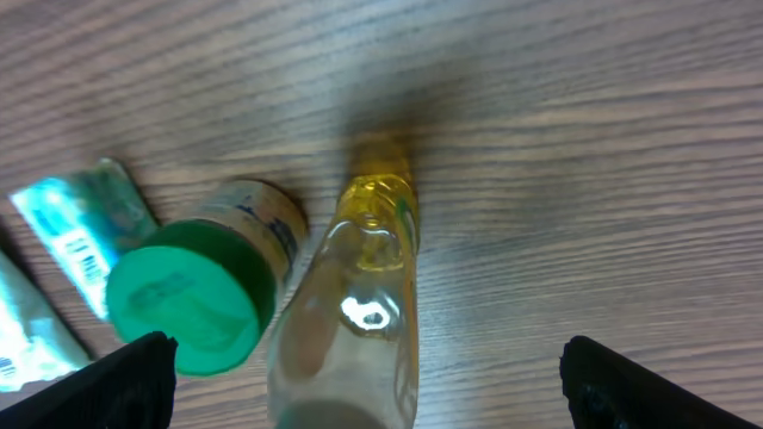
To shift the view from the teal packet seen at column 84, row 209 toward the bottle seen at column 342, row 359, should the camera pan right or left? Right.
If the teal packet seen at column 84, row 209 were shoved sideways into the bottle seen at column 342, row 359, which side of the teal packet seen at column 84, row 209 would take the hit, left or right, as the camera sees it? Right.
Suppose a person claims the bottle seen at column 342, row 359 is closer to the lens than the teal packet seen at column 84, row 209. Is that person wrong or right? Right.
